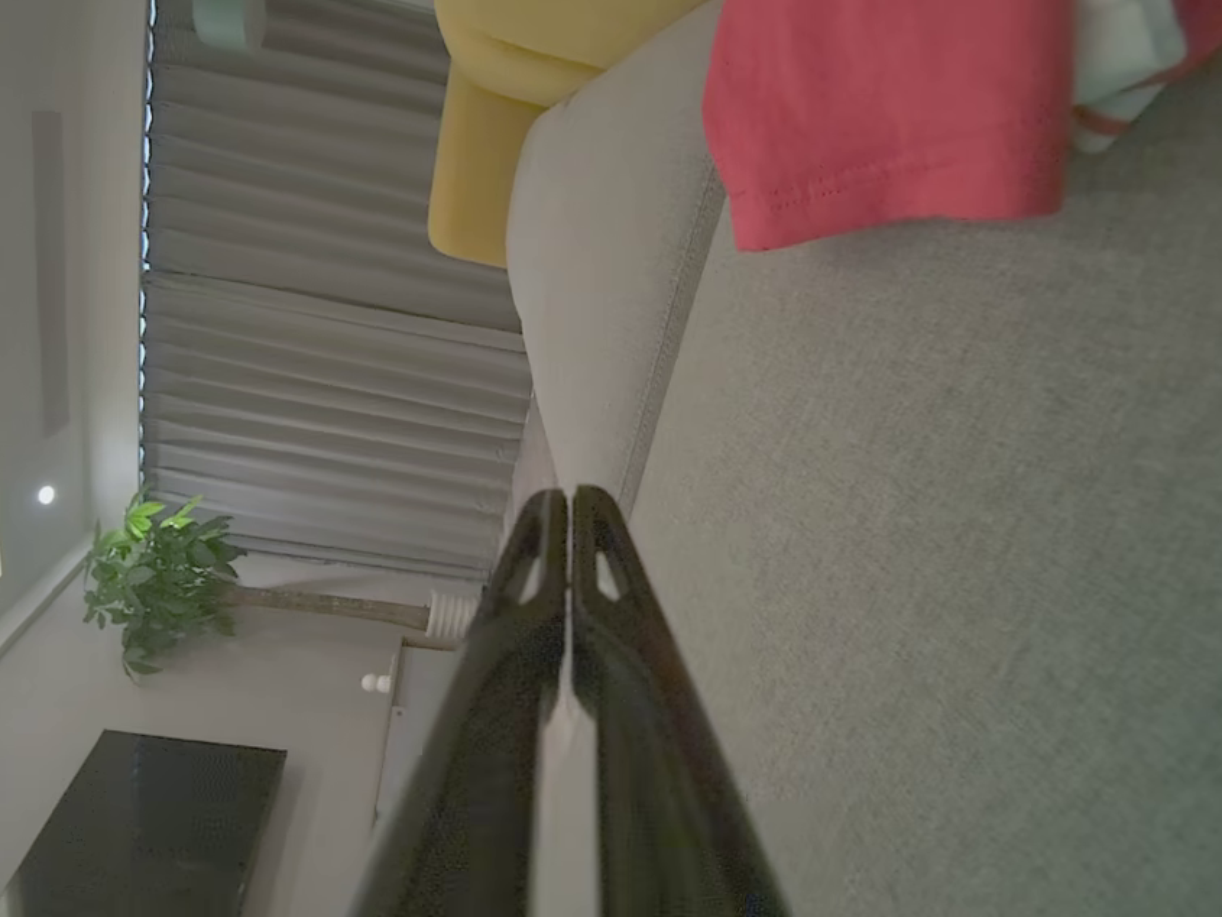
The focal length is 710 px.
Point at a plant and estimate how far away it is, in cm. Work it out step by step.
Location: (159, 564)
Edge pixels: (85, 615), (229, 543)
Size in pixels = √((229 − 85)² + (615 − 543)²) = 161 px
Real size ≈ 71.2 cm
Distance from the camera = focal length × real size ÷ size in pixels = 710 × 71.2 ÷ 161 = 314.0 cm
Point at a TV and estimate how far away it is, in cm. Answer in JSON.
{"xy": [146, 842], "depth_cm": 242.3}
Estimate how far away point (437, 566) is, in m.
4.359
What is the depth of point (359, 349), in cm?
381.1
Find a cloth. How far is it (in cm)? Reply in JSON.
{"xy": [891, 104], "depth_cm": 17.0}
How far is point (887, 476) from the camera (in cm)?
19.7
